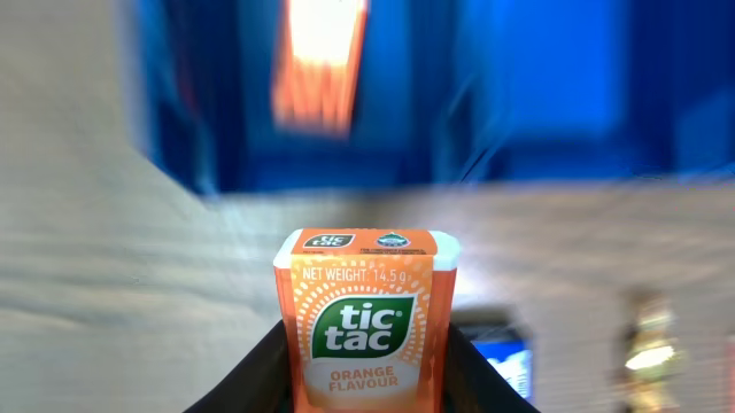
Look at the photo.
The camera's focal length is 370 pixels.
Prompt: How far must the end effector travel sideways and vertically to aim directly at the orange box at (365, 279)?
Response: Right 2 millimetres, up 31 millimetres.

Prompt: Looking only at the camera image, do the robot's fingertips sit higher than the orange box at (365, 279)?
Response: No.

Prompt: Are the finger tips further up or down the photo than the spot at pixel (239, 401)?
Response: Up.

